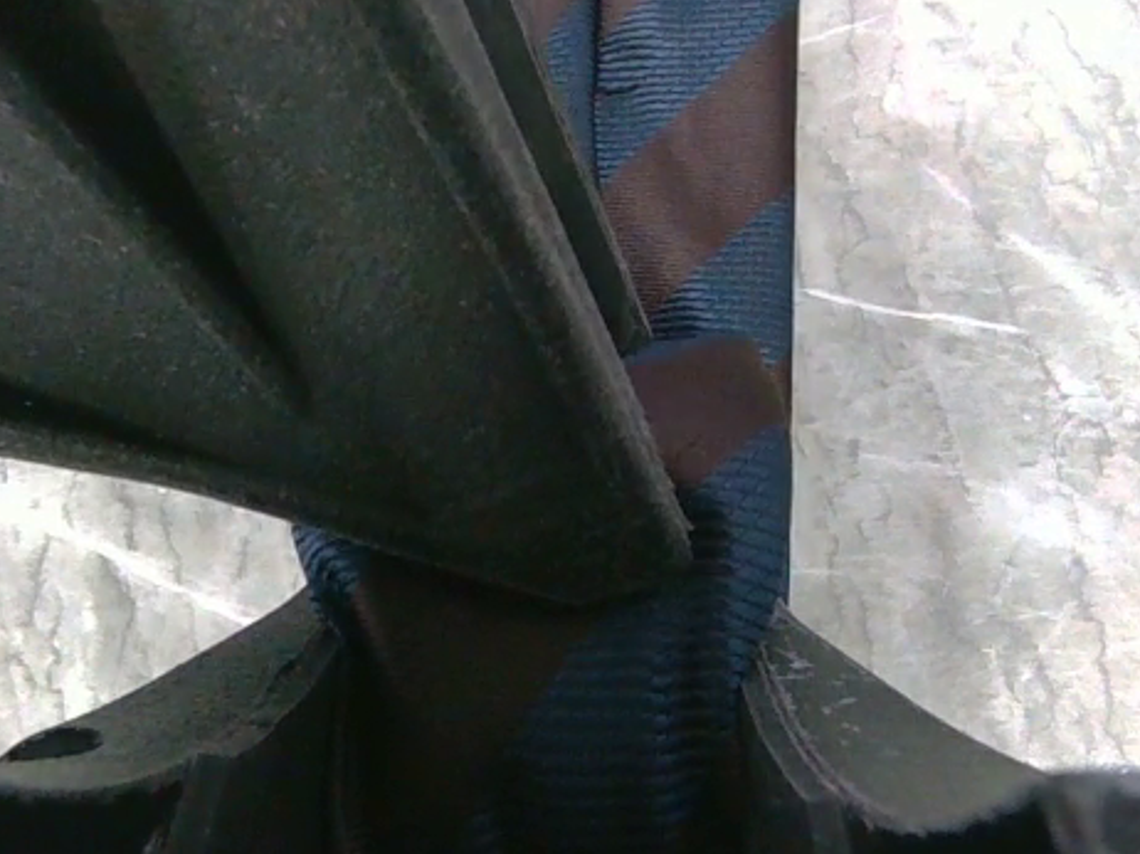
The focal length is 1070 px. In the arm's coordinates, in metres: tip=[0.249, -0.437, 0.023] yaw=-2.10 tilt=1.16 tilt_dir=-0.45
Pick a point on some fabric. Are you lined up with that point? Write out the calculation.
Fabric: at (539, 751)
Where the gripper would land if it went straight down: (577, 567)
Gap right in the picture ≈ 0.006 m (measured parallel to the ground, though from here the point appears left of the landing spot)
Gap up in the picture ≈ -0.026 m
Picture right, in the arm's axes = (cos(yaw), sin(yaw)) = (cos(-2.10), sin(-2.10)) = (-0.505, -0.863)
Picture up, in the arm's axes = (-sin(yaw), cos(yaw)) = (0.863, -0.505)
Move = gap right × picture right + gap up × picture up = 0.006 × (-0.505, -0.863) + (-0.026) × (0.863, -0.505) = (-0.025, 0.008) m
Target = tip + move = (0.249, -0.437) + (-0.025, 0.008) = (0.224, -0.429) m
Length of the move = √((-0.025)² + 0.008²) = 0.026 m
Lined up (within 0.02 m)? 0.026 ≥ 0.02, so no
